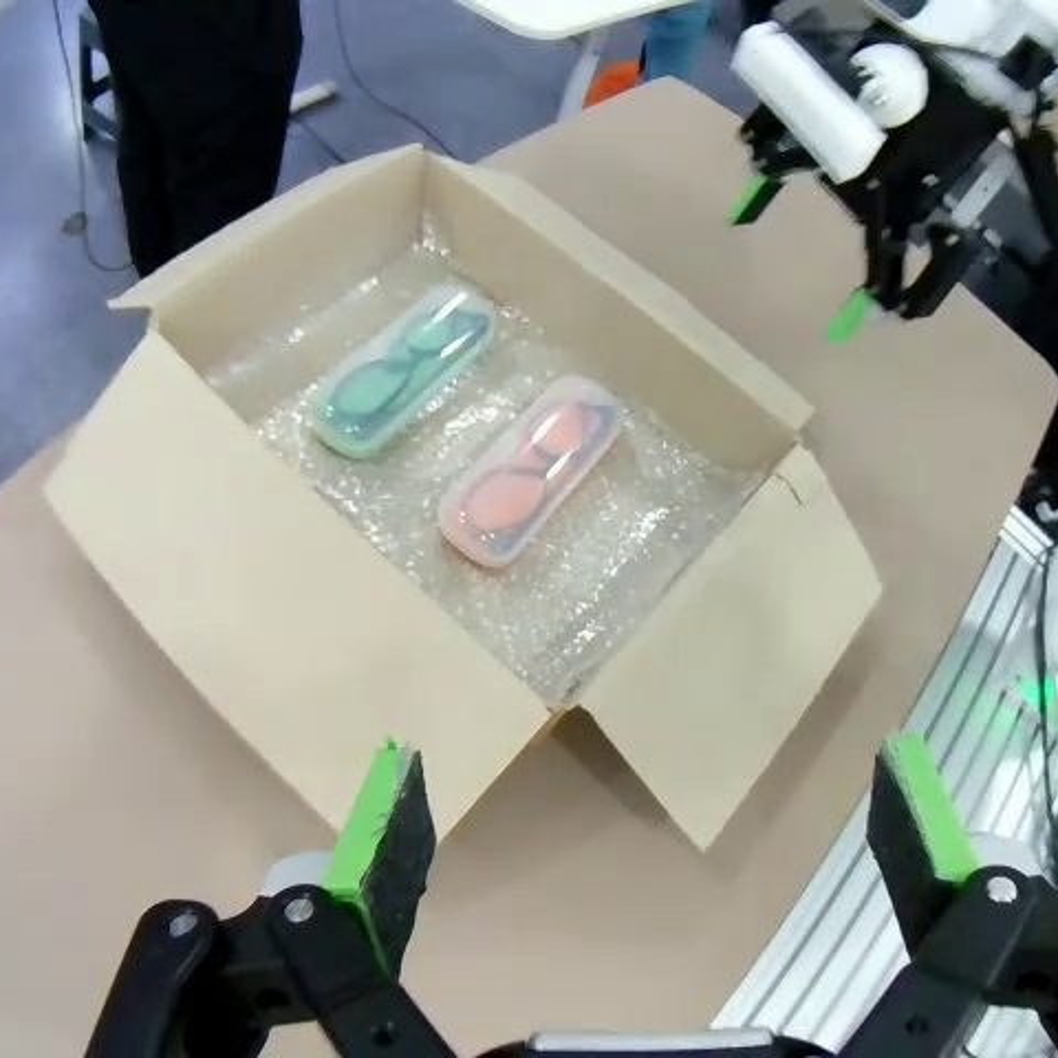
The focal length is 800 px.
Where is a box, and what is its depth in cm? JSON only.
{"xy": [243, 594], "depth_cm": 40.8}
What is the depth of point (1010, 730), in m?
0.774
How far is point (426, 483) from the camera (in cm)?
53.6
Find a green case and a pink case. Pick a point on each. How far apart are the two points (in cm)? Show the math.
Green case: at (402, 369), depth ≈ 53.4 cm
Pink case: at (530, 468), depth ≈ 55.4 cm
Difference across the image ≈ 11.2 cm
Depth difference = 55.4 − 53.4 = 2.0 cm
Total distance = √(difference across the image² + depth difference²) = √(11.2² + 2.0²) = 11.4 cm
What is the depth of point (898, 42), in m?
0.287
